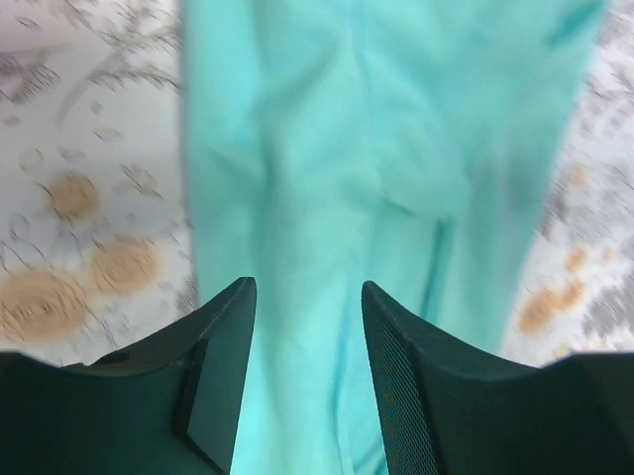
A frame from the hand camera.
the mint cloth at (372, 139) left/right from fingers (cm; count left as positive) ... -3.5
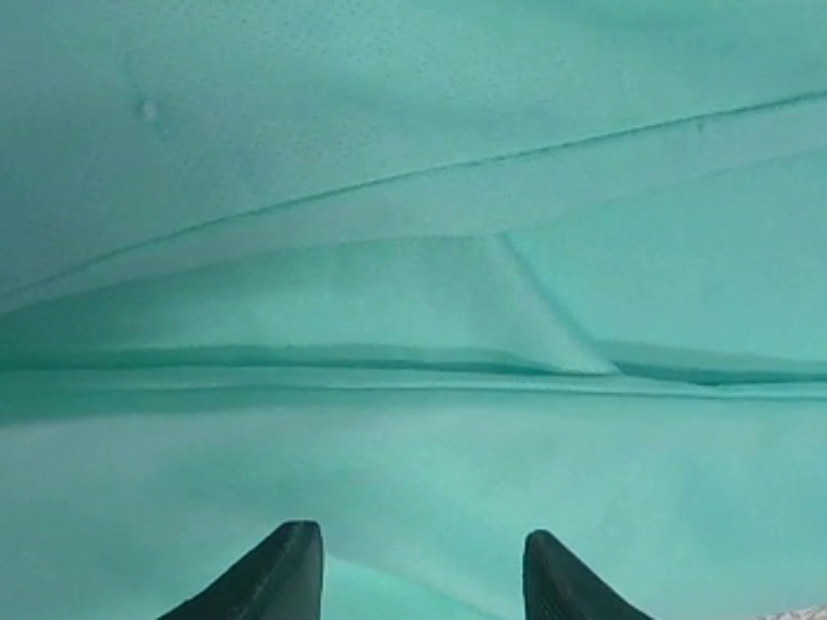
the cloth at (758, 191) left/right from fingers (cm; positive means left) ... -7.9
